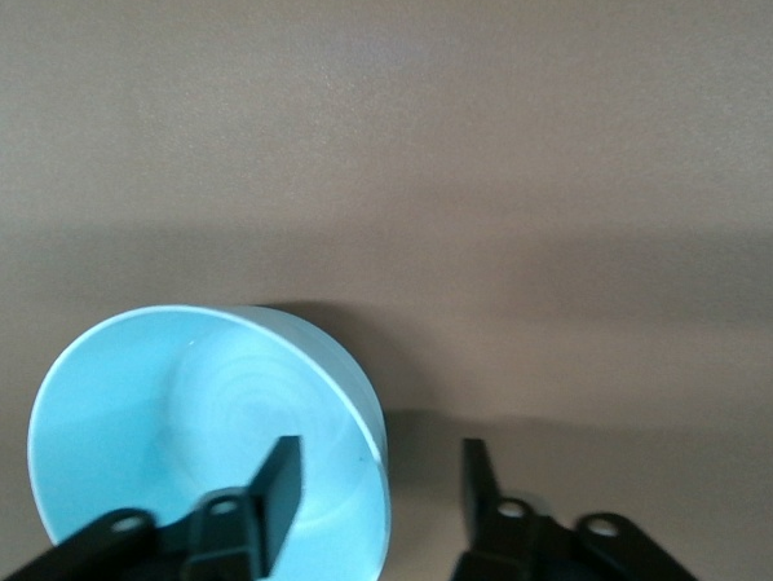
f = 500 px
Query: What left-right and up-down translation of the end effector aligns it with the blue bowl at (155, 410), leaving depth alone?
Result: Left by 90 millimetres, then up by 7 millimetres
Query: fingertips to the blue bowl at (155, 410), forward component along the gripper's axis only?
Result: About 30 millimetres
